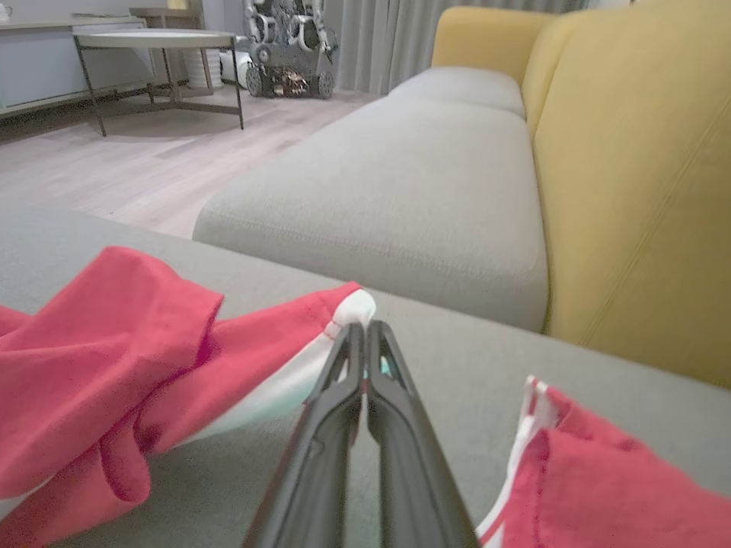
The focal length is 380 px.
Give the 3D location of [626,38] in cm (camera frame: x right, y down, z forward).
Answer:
(39.3, -35.5, 58.2)

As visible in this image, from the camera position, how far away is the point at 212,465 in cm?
20.2

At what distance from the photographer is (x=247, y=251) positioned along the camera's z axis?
0.57 meters

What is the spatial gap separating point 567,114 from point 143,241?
0.83m

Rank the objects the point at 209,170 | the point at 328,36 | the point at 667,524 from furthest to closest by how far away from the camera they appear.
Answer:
the point at 328,36 > the point at 209,170 > the point at 667,524

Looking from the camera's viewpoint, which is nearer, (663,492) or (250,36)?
(663,492)

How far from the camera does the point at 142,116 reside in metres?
2.32

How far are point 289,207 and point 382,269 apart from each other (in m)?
0.18

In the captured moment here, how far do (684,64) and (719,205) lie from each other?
0.14 meters

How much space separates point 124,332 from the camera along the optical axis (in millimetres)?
149

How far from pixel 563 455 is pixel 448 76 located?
2107mm

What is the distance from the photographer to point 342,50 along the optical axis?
339.0 centimetres

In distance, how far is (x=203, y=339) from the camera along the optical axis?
5.33 inches

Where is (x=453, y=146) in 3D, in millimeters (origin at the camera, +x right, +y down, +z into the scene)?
(191, -276, 844)

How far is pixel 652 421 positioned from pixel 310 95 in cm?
330.4

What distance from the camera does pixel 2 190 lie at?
137.4 cm

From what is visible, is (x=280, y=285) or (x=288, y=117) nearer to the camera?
(x=280, y=285)

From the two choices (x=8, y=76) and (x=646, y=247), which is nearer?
(x=646, y=247)

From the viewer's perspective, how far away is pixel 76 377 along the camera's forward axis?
0.14 meters

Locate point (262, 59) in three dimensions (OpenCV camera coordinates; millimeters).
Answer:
(-792, -1638, 2980)

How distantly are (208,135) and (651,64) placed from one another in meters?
2.10

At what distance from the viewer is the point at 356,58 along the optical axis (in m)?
3.40

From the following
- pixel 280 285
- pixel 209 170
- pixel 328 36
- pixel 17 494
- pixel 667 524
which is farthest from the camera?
pixel 328 36
